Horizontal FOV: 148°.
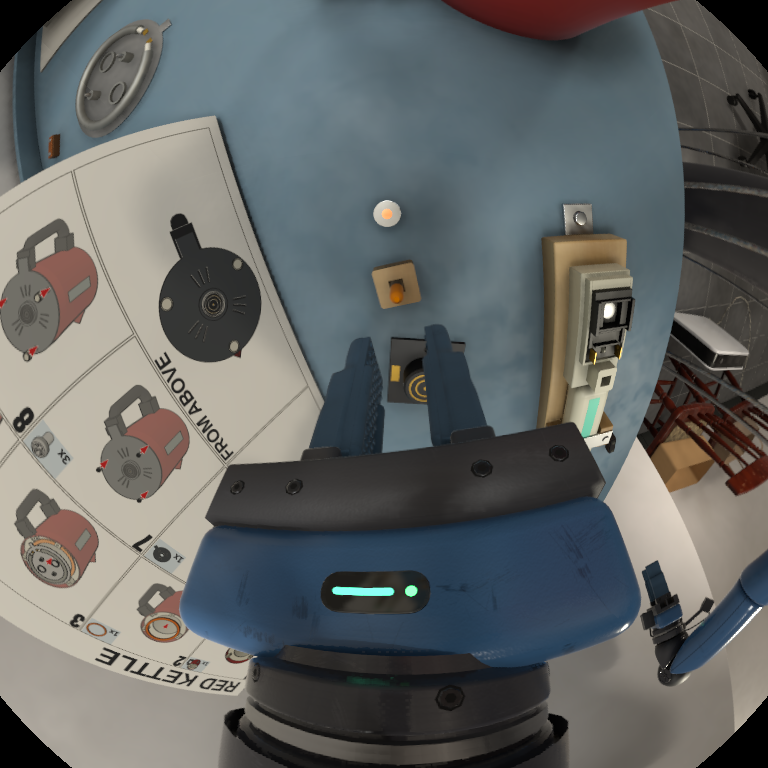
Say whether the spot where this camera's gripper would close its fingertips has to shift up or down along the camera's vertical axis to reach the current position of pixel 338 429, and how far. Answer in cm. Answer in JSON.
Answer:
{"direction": "down", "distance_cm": 3.0}

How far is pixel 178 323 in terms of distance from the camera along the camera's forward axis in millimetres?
135

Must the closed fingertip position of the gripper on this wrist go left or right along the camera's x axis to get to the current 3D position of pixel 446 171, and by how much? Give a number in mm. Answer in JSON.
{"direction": "right", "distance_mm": 27}

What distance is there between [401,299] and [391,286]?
0.02 meters

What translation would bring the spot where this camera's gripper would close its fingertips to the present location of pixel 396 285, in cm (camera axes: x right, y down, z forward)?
(-0.2, -4.2, 1.4)

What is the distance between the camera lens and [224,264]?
0.15 metres

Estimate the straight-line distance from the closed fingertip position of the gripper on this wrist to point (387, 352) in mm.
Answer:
66

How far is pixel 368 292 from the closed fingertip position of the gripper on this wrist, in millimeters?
63

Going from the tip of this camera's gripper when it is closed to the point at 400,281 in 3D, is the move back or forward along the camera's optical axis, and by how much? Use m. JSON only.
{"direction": "forward", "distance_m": 0.023}

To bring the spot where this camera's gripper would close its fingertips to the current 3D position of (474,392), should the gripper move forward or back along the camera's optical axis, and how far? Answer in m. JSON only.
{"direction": "back", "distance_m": 0.059}

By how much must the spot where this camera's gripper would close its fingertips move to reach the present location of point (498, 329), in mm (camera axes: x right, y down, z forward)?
(73, -24, 49)

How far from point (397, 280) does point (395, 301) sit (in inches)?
0.95

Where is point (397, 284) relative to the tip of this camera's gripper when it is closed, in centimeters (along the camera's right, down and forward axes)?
(-0.2, -4.3, 1.6)

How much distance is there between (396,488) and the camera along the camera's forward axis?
60 mm

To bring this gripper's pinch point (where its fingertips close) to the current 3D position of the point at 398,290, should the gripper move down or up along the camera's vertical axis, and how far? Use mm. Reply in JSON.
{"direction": "up", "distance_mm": 37}

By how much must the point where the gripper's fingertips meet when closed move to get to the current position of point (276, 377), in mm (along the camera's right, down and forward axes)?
(-85, 11, 47)

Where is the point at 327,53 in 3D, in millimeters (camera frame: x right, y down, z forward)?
(-33, -194, 94)

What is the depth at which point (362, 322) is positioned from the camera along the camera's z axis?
0.20m

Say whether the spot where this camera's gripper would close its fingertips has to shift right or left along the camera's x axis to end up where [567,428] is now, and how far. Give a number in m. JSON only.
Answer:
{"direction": "right", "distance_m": 0.034}
